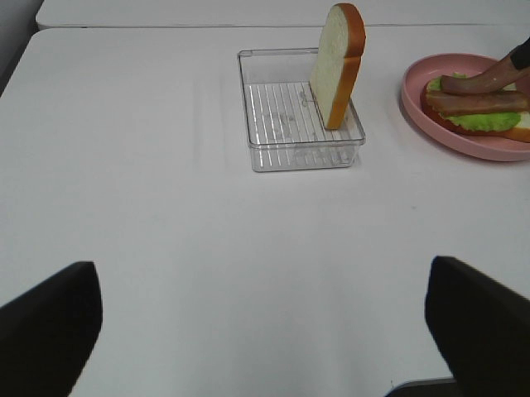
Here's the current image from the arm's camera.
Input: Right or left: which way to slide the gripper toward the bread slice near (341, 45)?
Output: Horizontally, the bread slice near (341, 45) is offset from the gripper to the right.
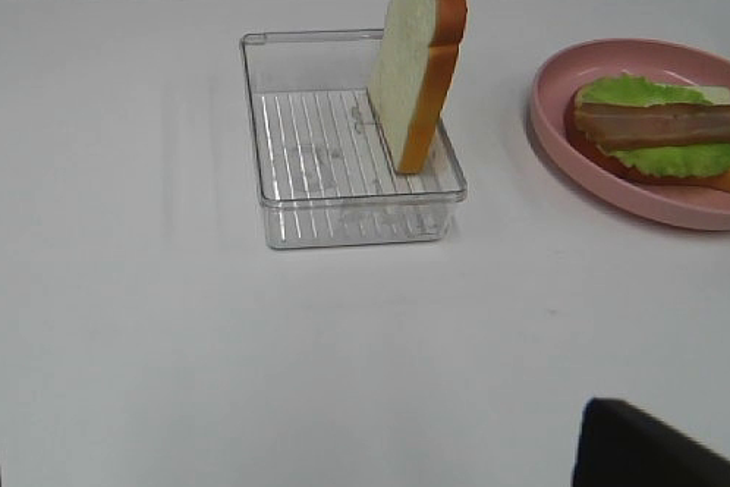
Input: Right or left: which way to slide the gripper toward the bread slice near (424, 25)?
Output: Horizontally, the bread slice near (424, 25) is offset from the gripper to the right.
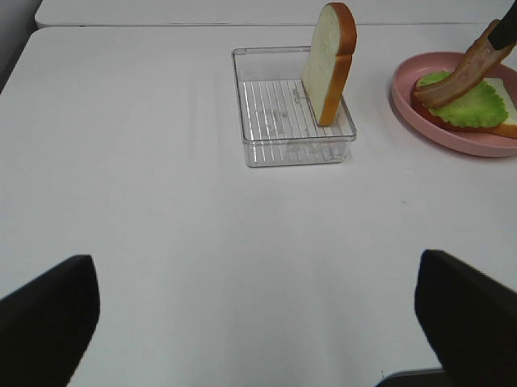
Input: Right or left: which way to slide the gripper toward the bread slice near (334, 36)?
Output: Horizontally, the bread slice near (334, 36) is offset from the gripper to the right.
